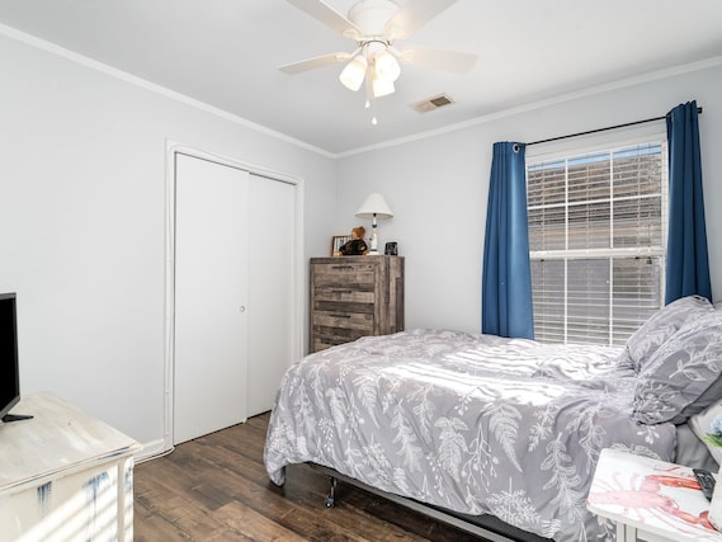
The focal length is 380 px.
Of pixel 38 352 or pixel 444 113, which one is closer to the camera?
pixel 38 352

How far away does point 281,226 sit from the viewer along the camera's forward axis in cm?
381

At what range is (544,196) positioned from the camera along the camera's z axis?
10.2ft

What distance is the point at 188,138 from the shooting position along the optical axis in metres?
2.96

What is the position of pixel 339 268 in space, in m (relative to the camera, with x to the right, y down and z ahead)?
(-0.21, -0.02, 3.73)

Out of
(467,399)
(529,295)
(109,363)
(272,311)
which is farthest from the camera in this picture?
(272,311)

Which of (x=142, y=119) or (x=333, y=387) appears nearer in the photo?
(x=333, y=387)

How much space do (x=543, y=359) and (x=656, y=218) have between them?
1352mm

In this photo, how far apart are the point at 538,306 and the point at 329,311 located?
1.89 m

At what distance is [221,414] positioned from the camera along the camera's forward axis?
3.19m

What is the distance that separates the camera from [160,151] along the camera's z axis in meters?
2.79

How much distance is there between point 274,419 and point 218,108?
2.46 metres

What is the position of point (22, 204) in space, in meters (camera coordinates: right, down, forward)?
(-1.90, -0.37, 2.16)

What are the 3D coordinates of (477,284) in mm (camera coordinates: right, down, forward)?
(1024, 123, 3352)

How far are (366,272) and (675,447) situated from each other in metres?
2.56

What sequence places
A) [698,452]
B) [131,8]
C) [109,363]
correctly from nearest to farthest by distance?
[698,452] → [131,8] → [109,363]

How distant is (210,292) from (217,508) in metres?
1.58

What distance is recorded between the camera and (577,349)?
256 cm

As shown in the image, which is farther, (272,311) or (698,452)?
(272,311)

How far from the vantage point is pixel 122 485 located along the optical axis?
4.17ft

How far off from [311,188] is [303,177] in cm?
15

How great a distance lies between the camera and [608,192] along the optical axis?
2.81m

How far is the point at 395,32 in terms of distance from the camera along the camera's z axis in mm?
1692
